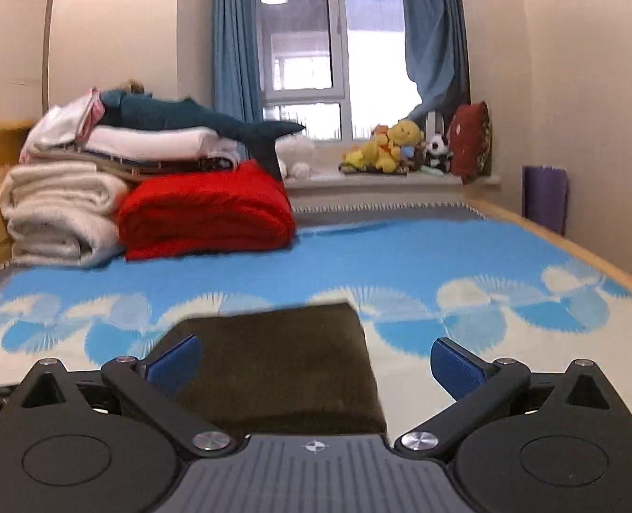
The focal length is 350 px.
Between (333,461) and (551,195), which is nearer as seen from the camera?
(333,461)

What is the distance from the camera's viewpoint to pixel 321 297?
2.653 ft

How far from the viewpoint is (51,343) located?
1.984ft

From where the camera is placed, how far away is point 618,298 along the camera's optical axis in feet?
1.997

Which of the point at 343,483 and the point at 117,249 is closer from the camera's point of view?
the point at 343,483

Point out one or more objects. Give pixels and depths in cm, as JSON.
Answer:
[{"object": "pants", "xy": [273, 354], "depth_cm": 49.9}]

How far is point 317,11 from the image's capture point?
2096 mm

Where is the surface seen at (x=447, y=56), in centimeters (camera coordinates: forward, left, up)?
(180.8, -79.8, 121.5)

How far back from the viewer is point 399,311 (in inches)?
28.32

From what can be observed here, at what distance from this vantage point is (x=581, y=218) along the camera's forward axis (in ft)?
3.888

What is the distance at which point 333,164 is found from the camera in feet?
6.639

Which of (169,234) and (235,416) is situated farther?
(169,234)

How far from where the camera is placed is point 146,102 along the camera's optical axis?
46.56 inches

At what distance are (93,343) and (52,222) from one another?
2.232 ft

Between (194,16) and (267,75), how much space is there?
0.790 meters

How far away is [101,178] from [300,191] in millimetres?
873

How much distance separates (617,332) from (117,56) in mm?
2124

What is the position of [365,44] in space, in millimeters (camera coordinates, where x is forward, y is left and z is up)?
(2148, -345, 1476)
